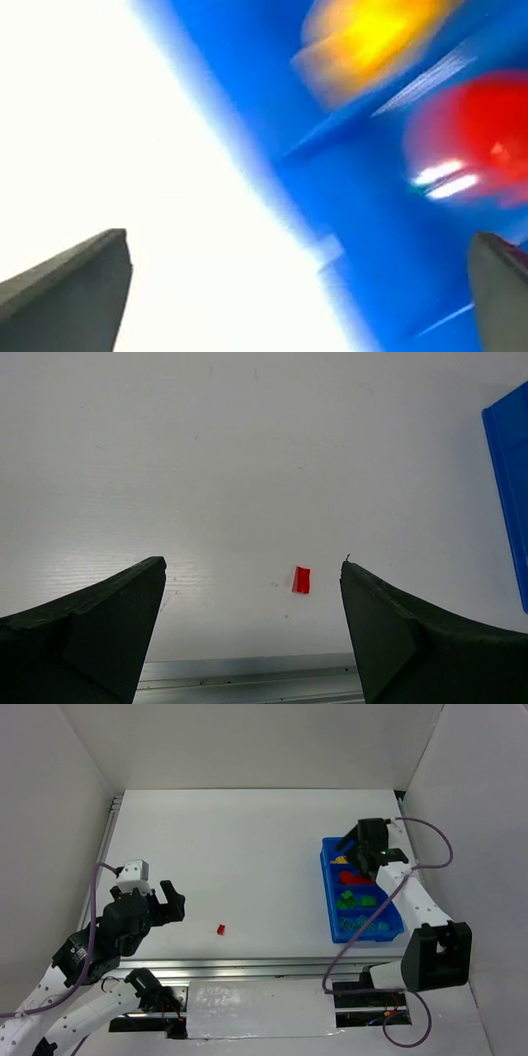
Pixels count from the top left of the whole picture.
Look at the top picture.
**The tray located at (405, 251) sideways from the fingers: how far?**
About 0.041 meters to the right, I think.

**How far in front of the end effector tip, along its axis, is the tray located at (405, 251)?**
0.066 meters in the pointing direction.

